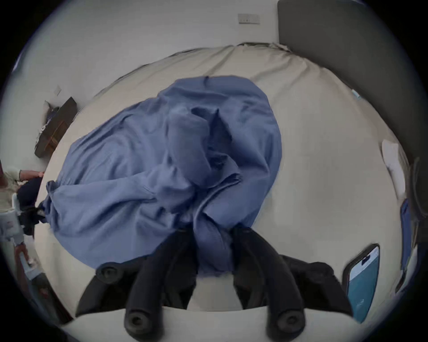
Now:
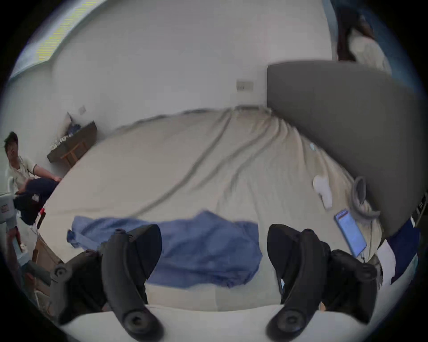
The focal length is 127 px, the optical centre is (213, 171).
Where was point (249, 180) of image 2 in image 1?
[300, 126]
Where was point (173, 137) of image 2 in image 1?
[150, 78]
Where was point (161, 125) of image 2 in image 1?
[140, 73]
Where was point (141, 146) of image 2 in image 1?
[110, 102]
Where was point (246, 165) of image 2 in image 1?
[283, 98]
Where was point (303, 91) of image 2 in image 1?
out of view
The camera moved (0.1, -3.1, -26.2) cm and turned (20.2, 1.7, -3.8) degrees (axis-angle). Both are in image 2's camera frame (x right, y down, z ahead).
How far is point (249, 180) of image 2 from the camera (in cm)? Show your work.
Match in image 1: (300, 126)
Lens distortion: too large to triangulate
Depth by eye: about 43.0 cm
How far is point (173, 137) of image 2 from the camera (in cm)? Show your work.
Match in image 1: (150, 78)
Lens distortion: too large to triangulate
Depth by eye: about 76.9 cm
